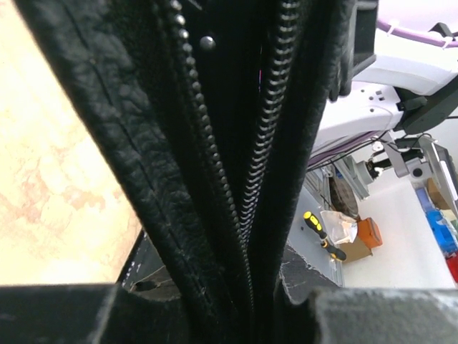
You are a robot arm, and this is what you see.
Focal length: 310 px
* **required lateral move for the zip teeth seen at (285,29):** right
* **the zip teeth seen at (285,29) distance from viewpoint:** 5.0 centimetres
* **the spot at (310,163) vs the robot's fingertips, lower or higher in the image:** higher
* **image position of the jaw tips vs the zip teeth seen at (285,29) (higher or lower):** lower
